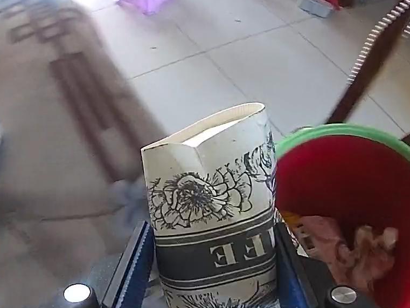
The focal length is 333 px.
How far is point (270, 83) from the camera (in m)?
1.44
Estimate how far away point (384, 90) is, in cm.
155.1
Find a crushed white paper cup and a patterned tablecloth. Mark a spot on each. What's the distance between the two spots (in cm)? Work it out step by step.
Crushed white paper cup: at (214, 235), depth ≈ 9.6 cm
Patterned tablecloth: at (39, 111), depth ≈ 30.4 cm
Difference in the image plane ≈ 18.7 cm
Depth difference = 30.4 - 9.6 = 20.8 cm
Straight-line distance = √(difference in the image plane² + depth difference²) = √(18.7² + 20.8²) = 28.0 cm
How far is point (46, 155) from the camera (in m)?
0.28
